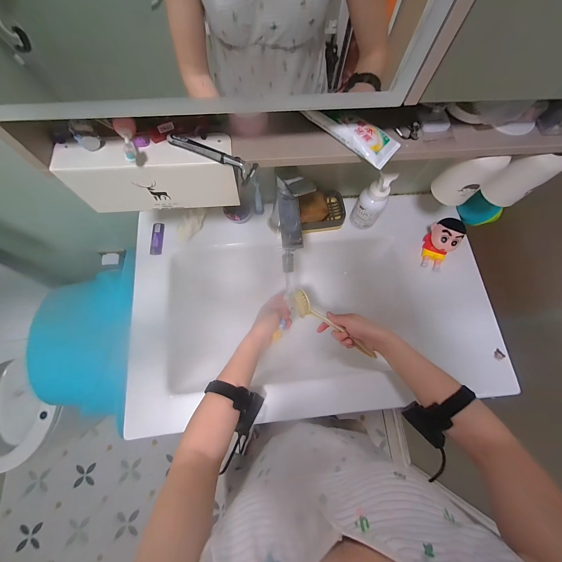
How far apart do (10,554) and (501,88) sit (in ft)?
7.230

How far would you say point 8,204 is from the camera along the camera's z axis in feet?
1.968

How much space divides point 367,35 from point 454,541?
0.819m

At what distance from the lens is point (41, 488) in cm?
108.4

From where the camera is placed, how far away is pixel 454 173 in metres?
0.429

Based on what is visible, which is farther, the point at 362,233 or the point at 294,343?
the point at 362,233

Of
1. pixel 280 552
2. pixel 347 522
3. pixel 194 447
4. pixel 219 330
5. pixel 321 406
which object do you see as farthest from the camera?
pixel 219 330

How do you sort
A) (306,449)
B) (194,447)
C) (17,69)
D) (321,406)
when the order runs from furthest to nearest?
(17,69), (321,406), (306,449), (194,447)

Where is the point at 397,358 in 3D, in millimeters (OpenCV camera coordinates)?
(205, 138, 454)

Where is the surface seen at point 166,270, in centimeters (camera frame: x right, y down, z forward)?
(-26.4, -2.4, 59.2)

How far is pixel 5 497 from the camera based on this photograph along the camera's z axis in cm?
105.2

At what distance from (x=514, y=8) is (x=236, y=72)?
0.568 meters

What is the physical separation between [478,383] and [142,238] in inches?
32.17

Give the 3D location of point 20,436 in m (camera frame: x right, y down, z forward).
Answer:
(-0.952, 0.568, 0.938)

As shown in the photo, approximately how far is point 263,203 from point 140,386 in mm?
492

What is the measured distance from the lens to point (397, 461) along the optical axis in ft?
3.783

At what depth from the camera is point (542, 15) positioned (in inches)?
18.33

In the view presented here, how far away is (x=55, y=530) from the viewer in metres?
1.056

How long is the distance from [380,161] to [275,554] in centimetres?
41.4

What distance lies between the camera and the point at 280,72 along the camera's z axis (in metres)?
0.606

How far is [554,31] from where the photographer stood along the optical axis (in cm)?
45.7

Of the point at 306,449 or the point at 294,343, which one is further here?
the point at 294,343

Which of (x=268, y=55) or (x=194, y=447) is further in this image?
(x=268, y=55)
